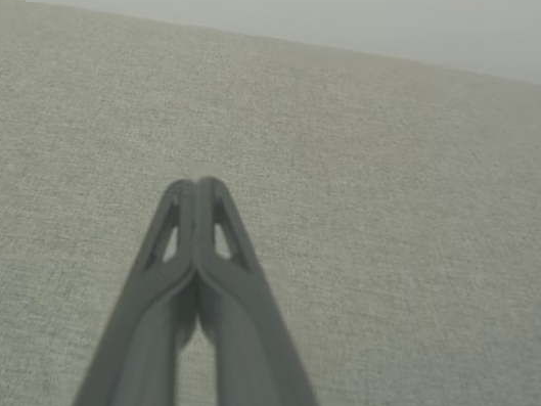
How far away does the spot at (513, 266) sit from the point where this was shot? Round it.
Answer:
28 centimetres
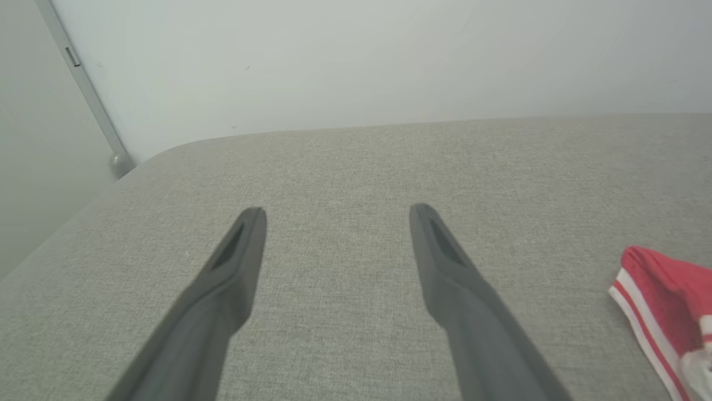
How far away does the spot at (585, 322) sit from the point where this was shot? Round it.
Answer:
20 centimetres
